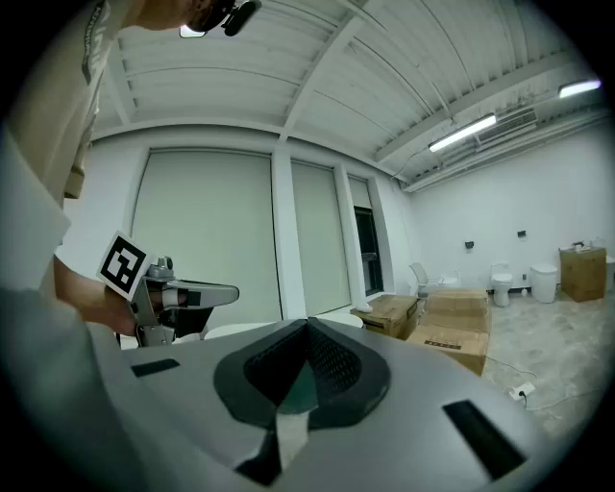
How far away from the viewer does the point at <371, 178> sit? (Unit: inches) 99.1 inches
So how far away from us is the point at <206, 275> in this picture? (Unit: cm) 124.4 centimeters
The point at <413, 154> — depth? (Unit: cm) 216.1 centimeters
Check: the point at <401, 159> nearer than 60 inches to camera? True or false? False
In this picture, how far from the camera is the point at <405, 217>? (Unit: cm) 277.5 centimeters
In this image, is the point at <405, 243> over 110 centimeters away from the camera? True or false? True
